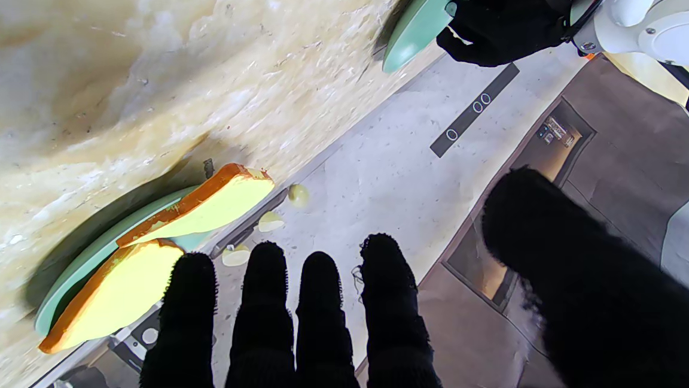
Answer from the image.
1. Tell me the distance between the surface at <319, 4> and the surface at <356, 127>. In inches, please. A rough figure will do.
20 in
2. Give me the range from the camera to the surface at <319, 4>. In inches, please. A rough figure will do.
8 in
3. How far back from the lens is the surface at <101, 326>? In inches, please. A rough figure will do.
11 in
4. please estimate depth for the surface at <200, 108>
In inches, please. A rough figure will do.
8 in
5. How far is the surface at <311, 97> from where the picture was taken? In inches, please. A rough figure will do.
13 in
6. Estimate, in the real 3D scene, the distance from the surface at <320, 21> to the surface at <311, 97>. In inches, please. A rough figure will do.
4 in
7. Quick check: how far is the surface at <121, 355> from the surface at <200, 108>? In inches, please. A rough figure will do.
17 in
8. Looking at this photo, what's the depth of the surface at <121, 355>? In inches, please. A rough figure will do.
17 in
